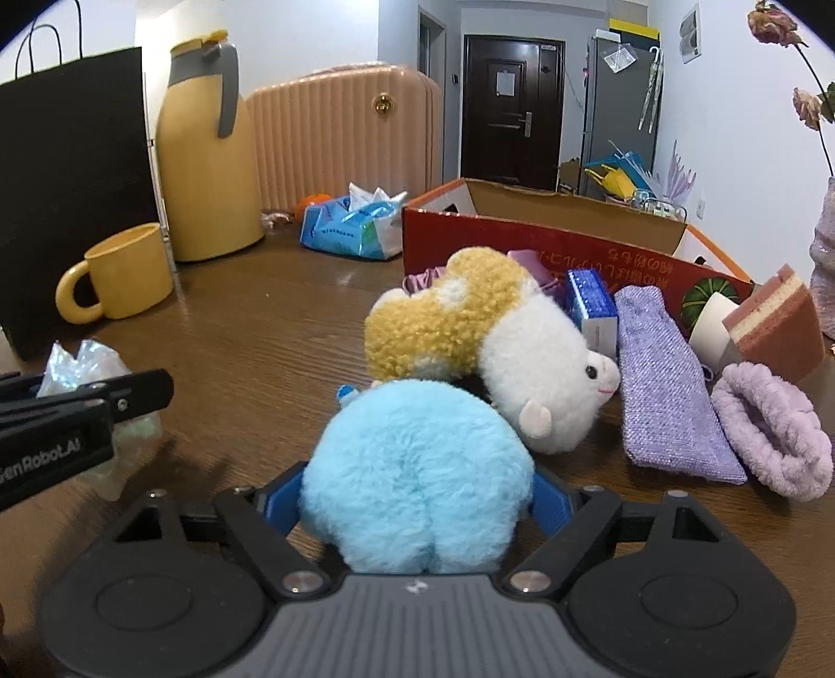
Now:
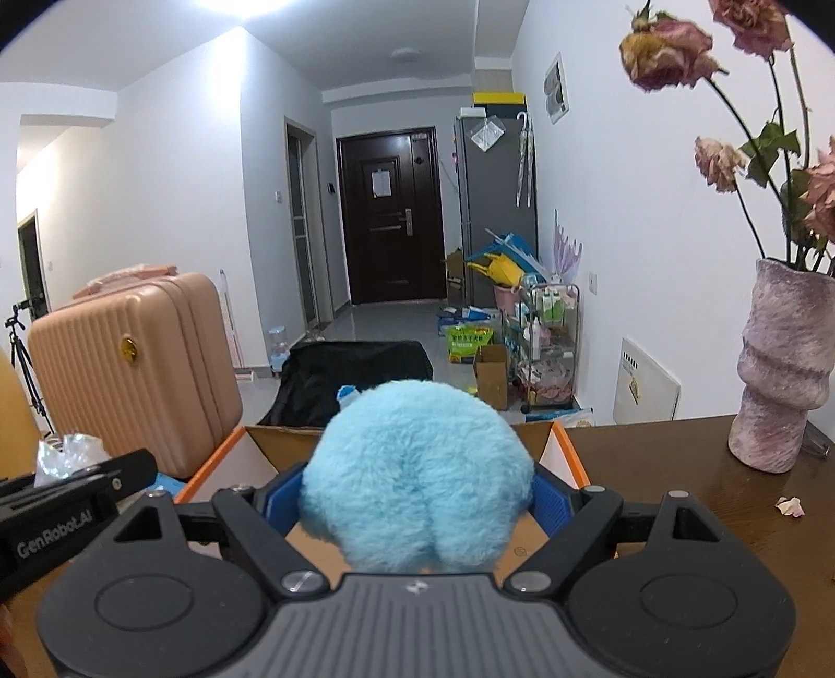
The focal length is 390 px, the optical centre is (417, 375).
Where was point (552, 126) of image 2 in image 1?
[683, 66]
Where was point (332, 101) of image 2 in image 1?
[465, 1]
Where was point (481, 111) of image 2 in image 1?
[616, 36]
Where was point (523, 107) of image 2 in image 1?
[656, 43]
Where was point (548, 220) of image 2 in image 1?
[666, 148]
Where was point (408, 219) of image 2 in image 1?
[528, 122]
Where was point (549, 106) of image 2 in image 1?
[682, 47]
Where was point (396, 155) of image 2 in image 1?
[523, 60]
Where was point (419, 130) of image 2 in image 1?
[549, 42]
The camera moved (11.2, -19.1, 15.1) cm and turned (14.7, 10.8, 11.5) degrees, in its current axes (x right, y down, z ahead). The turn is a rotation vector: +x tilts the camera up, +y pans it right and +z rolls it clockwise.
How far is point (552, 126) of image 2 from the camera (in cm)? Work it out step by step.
In image 1: (683, 66)
Lens distortion: too large to triangulate
Depth ≈ 182.1 cm
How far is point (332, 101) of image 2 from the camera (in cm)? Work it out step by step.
In image 1: (465, 1)
Lens distortion: too large to triangulate
Depth ≈ 354.0 cm
